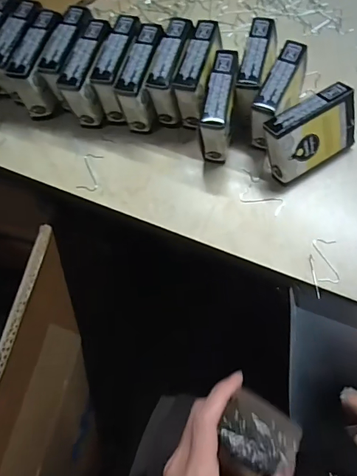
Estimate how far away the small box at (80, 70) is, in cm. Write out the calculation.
Opposite edges: (92, 19), (84, 126)
Real size: about 9.3 cm
Apparent size = sqrt((92 - 84)^2 + (126 - 19)^2) = 107 px
Focal length: about 420 px
Distance = focal length * real size / apparent size = 420 * 9.3 / 107 = 36.5 cm
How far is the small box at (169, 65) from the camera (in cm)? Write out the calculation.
Opposite edges: (175, 17), (161, 123)
Real size: about 9.3 cm
Apparent size = sqrt((175 - 161)^2 + (123 - 17)^2) = 107 px
Distance = focal length * real size / apparent size = 420 * 9.3 / 107 = 36.5 cm
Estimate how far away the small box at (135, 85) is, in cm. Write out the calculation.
Opposite edges: (143, 23), (133, 131)
Real size: about 9.4 cm
Apparent size = sqrt((143 - 133)^2 + (131 - 23)^2) = 108 px
Distance = focal length * real size / apparent size = 420 * 9.4 / 108 = 36.6 cm
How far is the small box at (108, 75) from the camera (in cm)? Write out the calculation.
Opposite edges: (126, 15), (109, 121)
Real size: about 9.4 cm
Apparent size = sqrt((126 - 109)^2 + (121 - 15)^2) = 107 px
Distance = focal length * real size / apparent size = 420 * 9.4 / 107 = 36.9 cm
